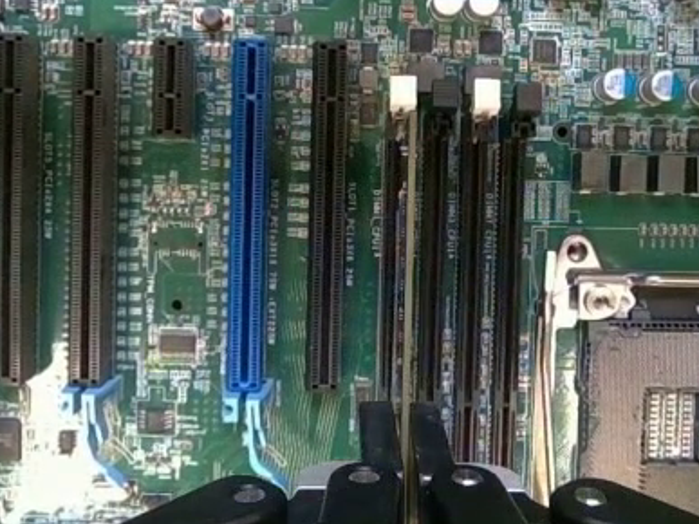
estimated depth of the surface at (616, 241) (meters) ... 0.193
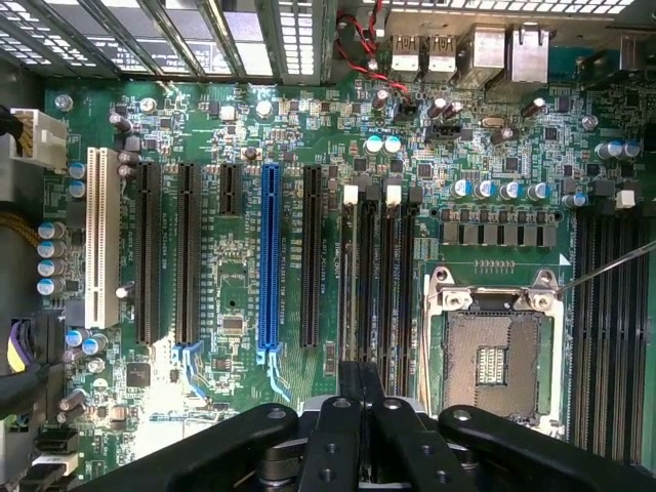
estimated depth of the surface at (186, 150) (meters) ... 0.204
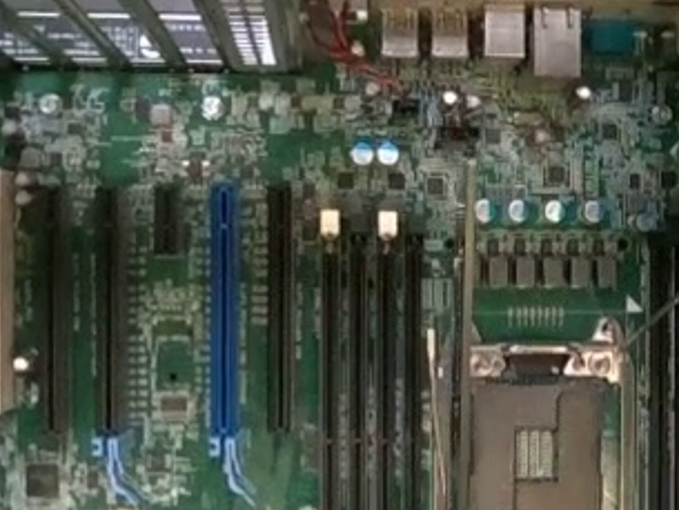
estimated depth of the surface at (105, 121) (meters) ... 0.329
